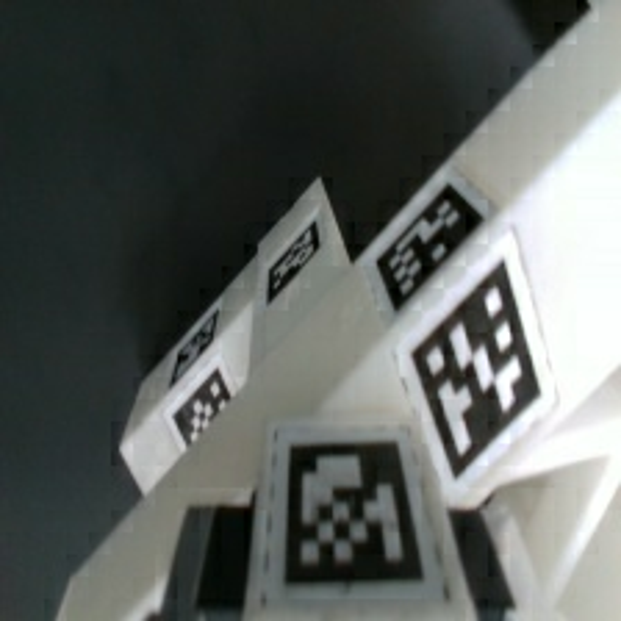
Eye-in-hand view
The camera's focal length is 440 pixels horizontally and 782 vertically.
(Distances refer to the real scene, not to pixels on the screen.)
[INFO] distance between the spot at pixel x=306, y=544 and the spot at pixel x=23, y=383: 17.5 centimetres
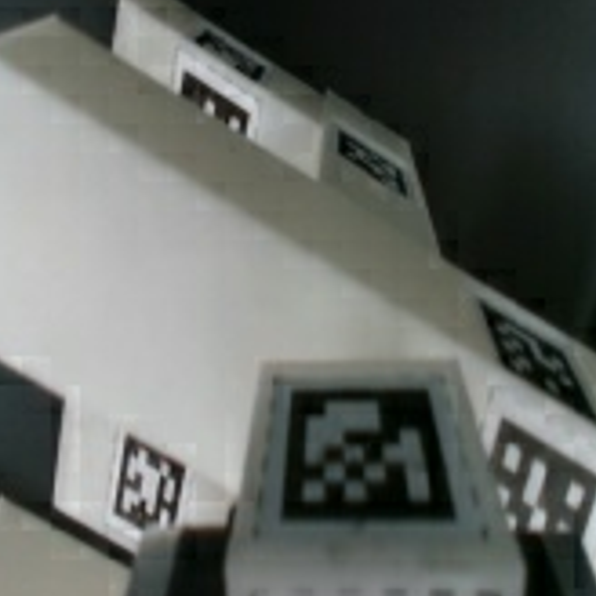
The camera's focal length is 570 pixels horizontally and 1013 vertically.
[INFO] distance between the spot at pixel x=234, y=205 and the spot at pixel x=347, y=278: 2.0 centimetres
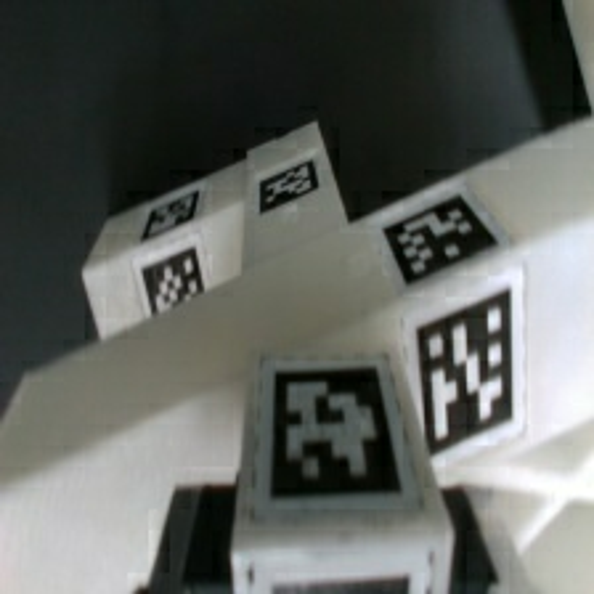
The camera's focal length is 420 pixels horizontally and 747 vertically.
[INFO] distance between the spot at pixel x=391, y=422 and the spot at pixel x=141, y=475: 5.4 centimetres
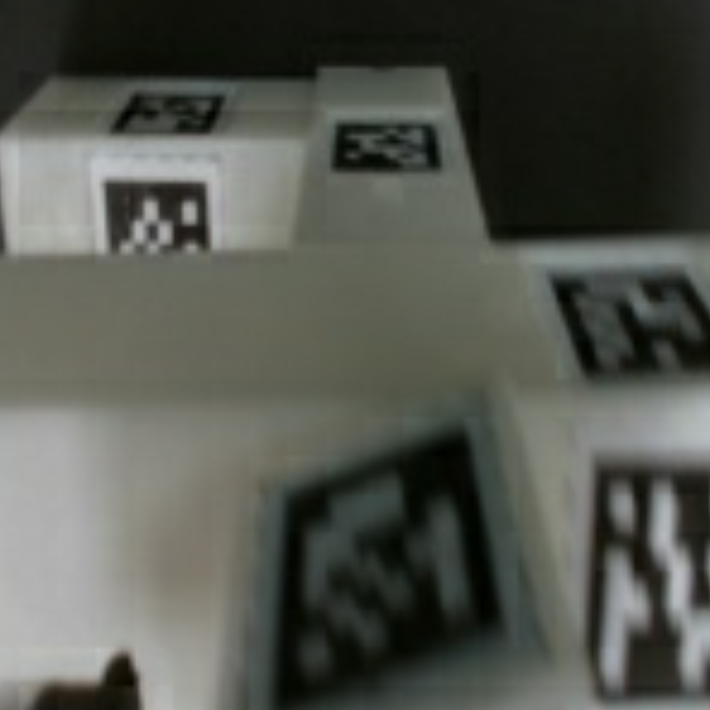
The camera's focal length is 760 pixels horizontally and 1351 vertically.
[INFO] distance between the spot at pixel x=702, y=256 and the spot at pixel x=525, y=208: 7.7 centimetres
